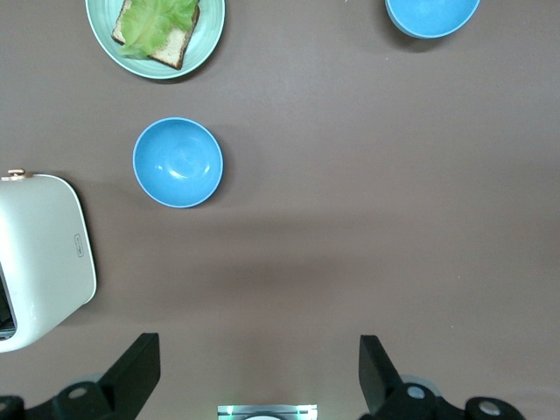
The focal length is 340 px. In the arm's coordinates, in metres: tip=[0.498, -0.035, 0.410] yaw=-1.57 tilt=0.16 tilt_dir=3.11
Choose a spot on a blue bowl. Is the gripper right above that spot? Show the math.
Blue bowl: at (178, 161)
Going straight down, the gripper lands at: (277, 190)
Gap right in the image ~ -0.160 m
Gap up in the image ~ 0.053 m
Image right, in the arm's axes = (cos(yaw), sin(yaw)) = (cos(-1.57), sin(-1.57)) = (0.001, -1.000)
Image up, in the arm's axes = (-sin(yaw), cos(yaw)) = (1.000, 0.001)
Move = gap right * image right + gap up * image up = -0.160 * (0.001, -1.000) + 0.053 * (1.000, 0.001) = (0.053, 0.160) m
Goal = tip + move = (0.498, -0.035) + (0.053, 0.160) = (0.551, 0.125) m
Distance to move = sqrt(0.053**2 + 0.160**2) = 0.169 m
Lined up (within 0.02 m)? 0.169 >= 0.02, so no
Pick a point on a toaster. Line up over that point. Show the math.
Toaster: at (47, 270)
Going straight down, the gripper lands at: (277, 190)
Gap right in the image ~ -0.318 m
Gap up in the image ~ -0.082 m
Image right, in the arm's axes = (cos(yaw), sin(yaw)) = (cos(-1.57), sin(-1.57)) = (0.001, -1.000)
Image up, in the arm's axes = (-sin(yaw), cos(yaw)) = (1.000, 0.001)
Move = gap right * image right + gap up * image up = -0.318 * (0.001, -1.000) + (-0.082) * (1.000, 0.001) = (-0.082, 0.318) m
Goal = tip + move = (0.498, -0.035) + (-0.082, 0.318) = (0.416, 0.283) m
Distance to move = sqrt((-0.082)**2 + 0.318**2) = 0.328 m
Already lined up (within 0.02 m)? 0.328 >= 0.02, so no
